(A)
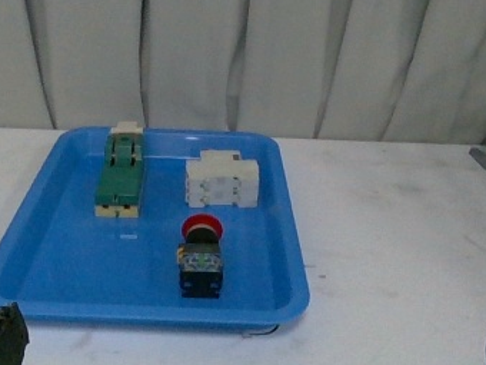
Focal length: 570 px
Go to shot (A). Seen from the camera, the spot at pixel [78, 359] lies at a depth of 42.1 centimeters.
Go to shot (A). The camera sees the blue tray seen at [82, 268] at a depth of 51.3 centimeters.
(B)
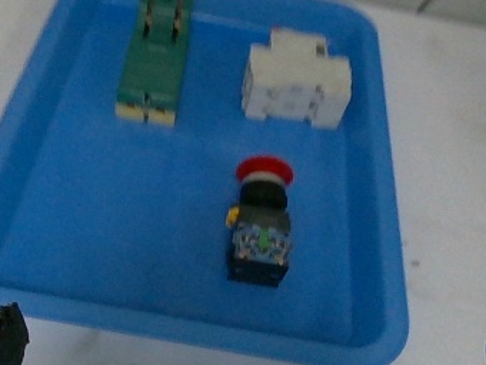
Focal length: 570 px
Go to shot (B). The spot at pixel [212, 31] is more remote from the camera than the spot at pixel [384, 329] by 18.3 centimeters.
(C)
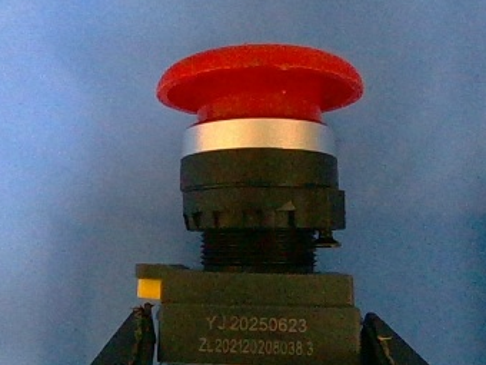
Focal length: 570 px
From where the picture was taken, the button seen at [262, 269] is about 8.9 centimeters away.
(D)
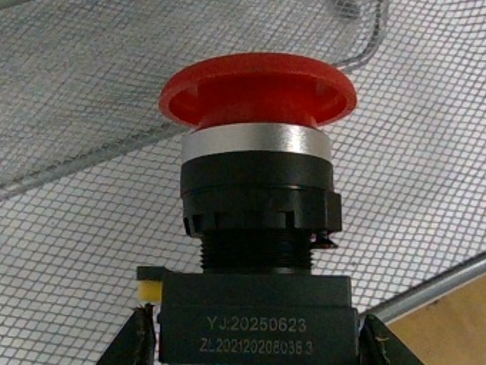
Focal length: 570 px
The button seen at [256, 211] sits 8.9 centimeters from the camera.
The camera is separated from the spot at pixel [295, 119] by 9.4 centimeters.
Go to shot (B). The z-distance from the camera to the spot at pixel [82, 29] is 45.8 centimeters.
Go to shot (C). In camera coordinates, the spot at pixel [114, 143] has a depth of 13.2 centimeters.
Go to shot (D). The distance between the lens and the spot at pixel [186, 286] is 8.9 centimeters.
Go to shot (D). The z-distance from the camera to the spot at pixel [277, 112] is 9.4 centimeters.
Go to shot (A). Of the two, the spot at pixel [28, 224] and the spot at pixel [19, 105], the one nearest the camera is the spot at pixel [28, 224].
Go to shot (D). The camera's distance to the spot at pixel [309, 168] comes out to 9.3 centimeters.
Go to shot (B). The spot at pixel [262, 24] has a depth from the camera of 50.9 centimeters.
